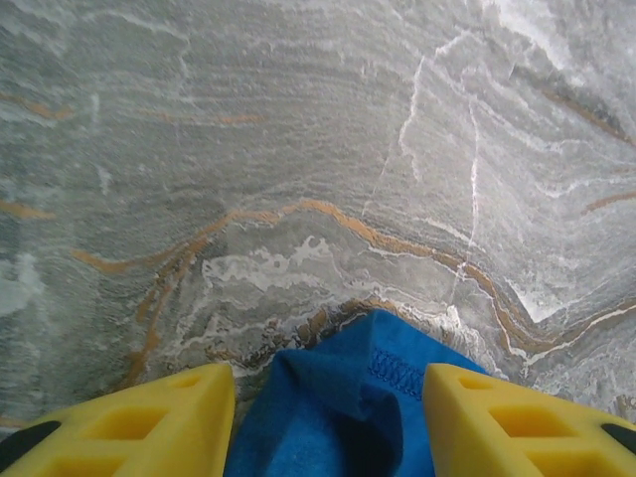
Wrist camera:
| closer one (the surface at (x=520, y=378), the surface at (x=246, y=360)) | the surface at (x=246, y=360) |
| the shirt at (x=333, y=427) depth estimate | 98 millimeters |
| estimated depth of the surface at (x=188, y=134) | 94 millimeters |
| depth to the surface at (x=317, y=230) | 106 millimeters |
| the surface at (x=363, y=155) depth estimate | 111 millimeters |
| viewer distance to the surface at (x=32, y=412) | 82 millimeters |
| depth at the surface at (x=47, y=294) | 83 millimeters |
